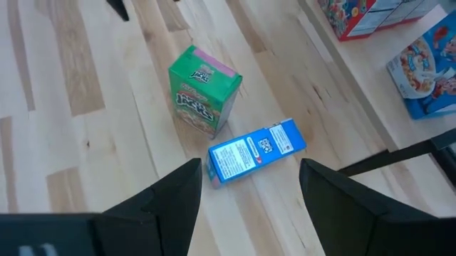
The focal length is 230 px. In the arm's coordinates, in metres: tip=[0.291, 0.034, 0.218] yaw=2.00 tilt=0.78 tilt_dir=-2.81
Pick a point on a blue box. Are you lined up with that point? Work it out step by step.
Blue box: at (253, 151)
Where the gripper would land if it went straight down: (221, 210)
Gap right in the picture ≈ 0.033 m
Gap up in the picture ≈ 0.062 m
Picture right, in the arm's axes = (cos(yaw), sin(yaw)) = (cos(2.00), sin(2.00)) = (-0.416, 0.909)
Picture up, in the arm's axes = (-sin(yaw), cos(yaw)) = (-0.909, -0.416)
Move = gap right × picture right + gap up × picture up = 0.033 × (-0.416, 0.909) + 0.062 × (-0.909, -0.416) = (-0.070, 0.004) m
Goal = tip + move = (0.291, 0.034) + (-0.070, 0.004) = (0.221, 0.038) m
Length of the move = √((-0.070)² + 0.004²) = 0.070 m
Lined up (within 0.02 m)? 0.070 ≥ 0.02, so no
